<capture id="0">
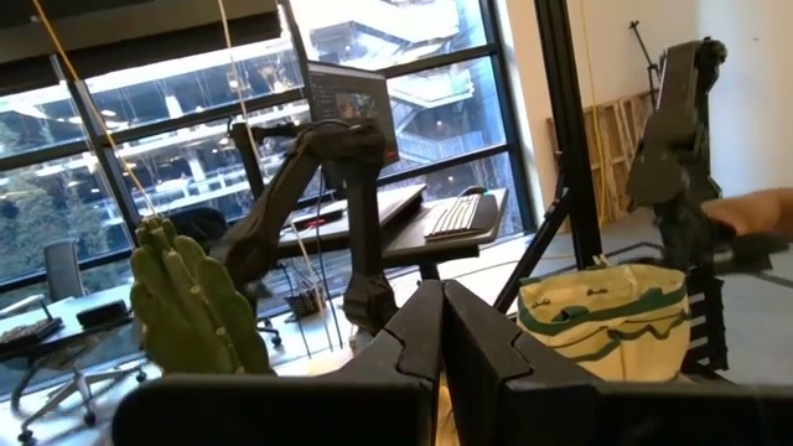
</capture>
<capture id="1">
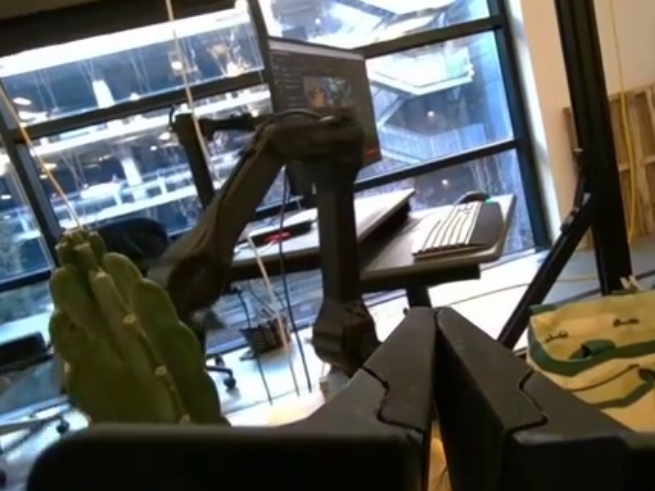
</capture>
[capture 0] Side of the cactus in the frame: left.
